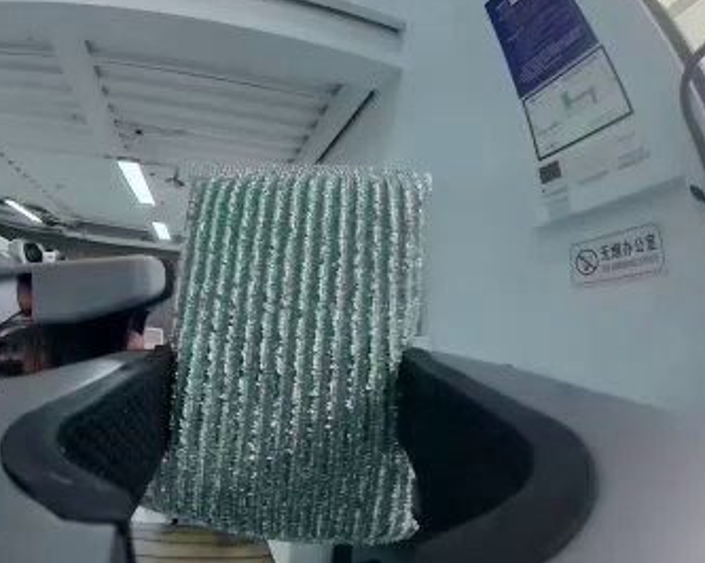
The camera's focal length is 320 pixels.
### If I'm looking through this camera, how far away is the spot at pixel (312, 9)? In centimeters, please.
~127.6 centimeters.

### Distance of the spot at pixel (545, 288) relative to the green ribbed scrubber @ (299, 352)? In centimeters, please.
~99.2 centimeters.

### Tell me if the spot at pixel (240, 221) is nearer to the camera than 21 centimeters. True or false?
True.

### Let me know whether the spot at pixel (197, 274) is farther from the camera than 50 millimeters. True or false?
True.

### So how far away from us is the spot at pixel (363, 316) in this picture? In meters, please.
~0.095 meters.

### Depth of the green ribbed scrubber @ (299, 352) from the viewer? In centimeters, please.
~9.2 centimeters.

